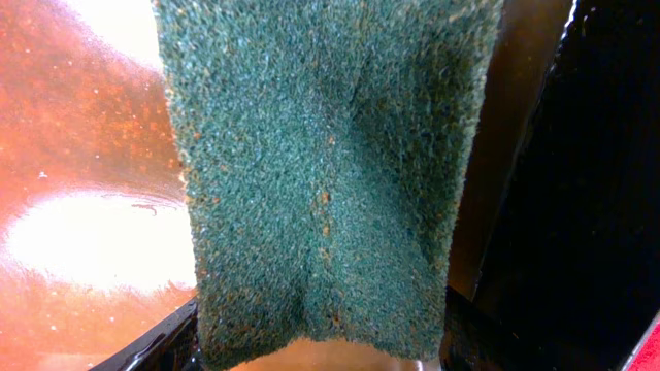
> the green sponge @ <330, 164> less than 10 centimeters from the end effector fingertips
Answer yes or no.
Yes.
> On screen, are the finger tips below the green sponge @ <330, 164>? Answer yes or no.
Yes.
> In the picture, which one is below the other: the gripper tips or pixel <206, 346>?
Pixel <206, 346>.
